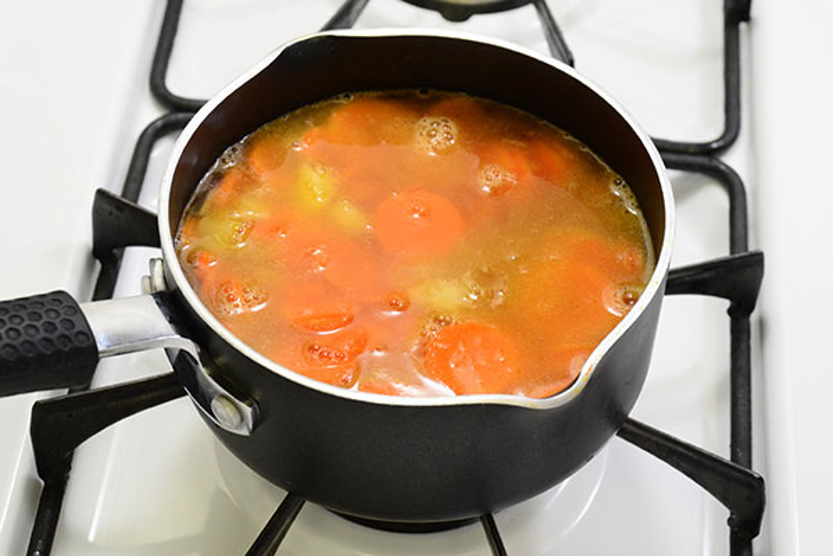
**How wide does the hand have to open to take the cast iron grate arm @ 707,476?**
~0.5 inches

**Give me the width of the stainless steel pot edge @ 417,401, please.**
~6.1 inches

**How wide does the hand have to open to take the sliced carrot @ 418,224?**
~1.2 inches

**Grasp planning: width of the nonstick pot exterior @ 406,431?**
~6.0 inches

